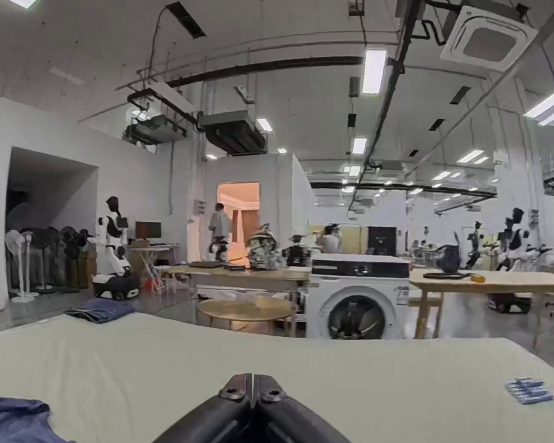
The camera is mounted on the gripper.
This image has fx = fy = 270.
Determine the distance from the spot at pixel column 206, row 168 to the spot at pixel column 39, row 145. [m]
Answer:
4.389 metres
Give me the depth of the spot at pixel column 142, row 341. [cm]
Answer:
84.4 centimetres
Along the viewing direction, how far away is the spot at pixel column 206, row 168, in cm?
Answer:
719.5 centimetres
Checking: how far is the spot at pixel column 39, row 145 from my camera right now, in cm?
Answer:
327.4 centimetres
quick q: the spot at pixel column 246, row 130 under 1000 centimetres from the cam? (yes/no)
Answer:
Yes
